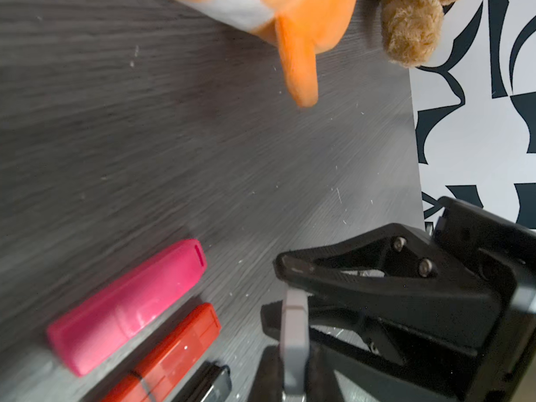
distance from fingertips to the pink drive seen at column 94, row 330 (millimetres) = 65
